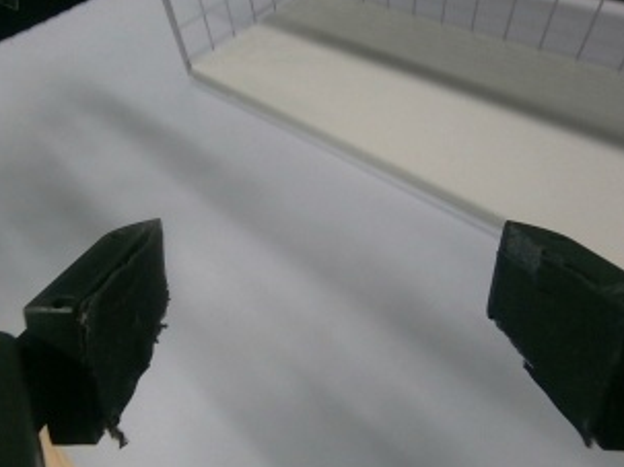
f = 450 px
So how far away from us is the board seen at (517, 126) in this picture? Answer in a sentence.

It's about 11.0 inches away.

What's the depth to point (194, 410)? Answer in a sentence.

Point (194, 410) sits about 7.9 inches away.

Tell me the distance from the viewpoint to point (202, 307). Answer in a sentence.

I'd estimate 9.2 inches.

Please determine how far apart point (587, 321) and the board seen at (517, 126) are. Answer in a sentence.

It's about 9.2 inches.

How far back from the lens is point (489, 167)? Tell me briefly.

Maybe 10.2 inches.

